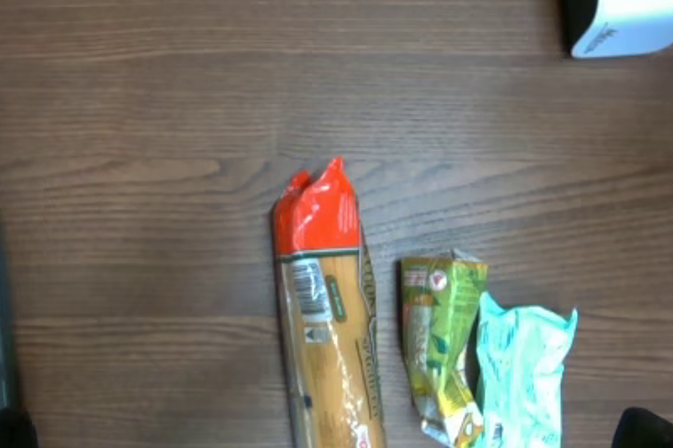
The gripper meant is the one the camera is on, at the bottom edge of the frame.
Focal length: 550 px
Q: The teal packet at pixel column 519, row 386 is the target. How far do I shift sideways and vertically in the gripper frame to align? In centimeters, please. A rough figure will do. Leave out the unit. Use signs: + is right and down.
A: [15, 20]
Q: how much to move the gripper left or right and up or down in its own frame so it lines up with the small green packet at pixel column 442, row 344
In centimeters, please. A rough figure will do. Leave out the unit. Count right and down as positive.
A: [9, 15]
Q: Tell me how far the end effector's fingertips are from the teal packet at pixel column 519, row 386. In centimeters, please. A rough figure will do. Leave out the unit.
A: 36
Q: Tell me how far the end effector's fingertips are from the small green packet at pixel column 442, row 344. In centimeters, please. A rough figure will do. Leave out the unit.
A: 29
